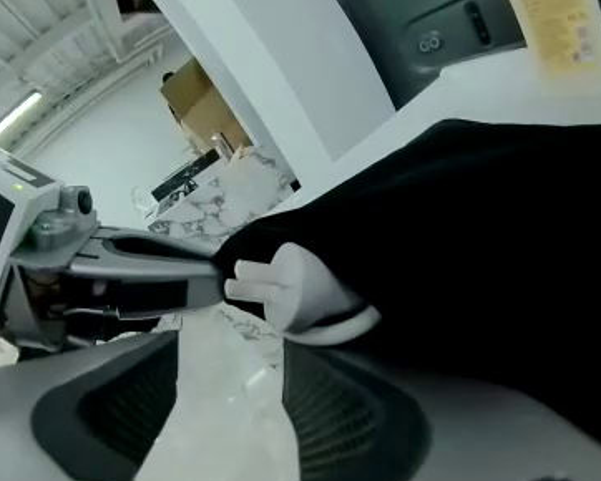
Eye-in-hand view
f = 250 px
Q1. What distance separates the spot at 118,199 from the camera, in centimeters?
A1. About 316.6 cm.

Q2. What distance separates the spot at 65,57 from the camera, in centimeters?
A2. About 162.5 cm.

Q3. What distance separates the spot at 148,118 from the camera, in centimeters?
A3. About 302.6 cm.

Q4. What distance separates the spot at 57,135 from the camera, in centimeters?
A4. About 240.4 cm.

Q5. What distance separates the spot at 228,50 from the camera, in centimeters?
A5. About 48.7 cm.

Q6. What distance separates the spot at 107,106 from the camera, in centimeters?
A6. About 267.0 cm.

